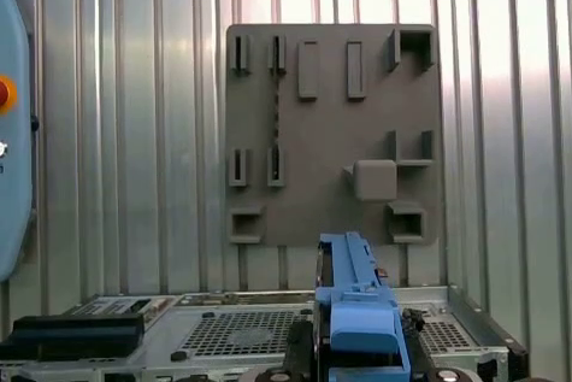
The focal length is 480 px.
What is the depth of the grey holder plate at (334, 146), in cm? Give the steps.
True size ≈ 20.2 cm
Opposite edges: (226, 134), (440, 134)
Size in pixels = 440 - 226 = 214 px
Distance = focal length × true size / size in pixels = 480 × 20.2 / 214 = 45.3 cm
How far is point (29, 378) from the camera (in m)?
0.298
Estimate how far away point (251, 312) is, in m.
0.396
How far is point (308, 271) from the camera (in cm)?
46.9
